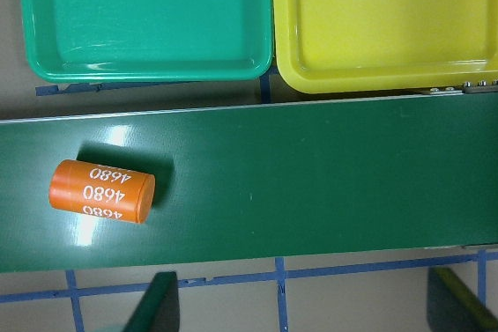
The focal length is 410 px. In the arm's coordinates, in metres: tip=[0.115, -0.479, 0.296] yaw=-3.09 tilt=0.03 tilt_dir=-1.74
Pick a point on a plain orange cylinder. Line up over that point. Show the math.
Plain orange cylinder: at (85, 188)
Spot straight below the gripper: (281, 170)
Offset right in the image ~ -0.180 m
Offset up in the image ~ -0.009 m
Image right, in the arm's axes = (cos(yaw), sin(yaw)) = (cos(-3.09), sin(-3.09)) = (-0.999, -0.052)
Image up, in the arm's axes = (-sin(yaw), cos(yaw)) = (0.052, -0.999)
Move = offset right * image right + offset up * image up = -0.180 * (-0.999, -0.052) + (-0.009) * (0.052, -0.999) = (0.179, 0.018) m
Target = tip + move = (0.115, -0.479) + (0.179, 0.018) = (0.294, -0.461) m
Distance to move = sqrt(0.179**2 + 0.018**2) = 0.180 m
Lined up already (within 0.02 m)? 0.180 >= 0.02, so no
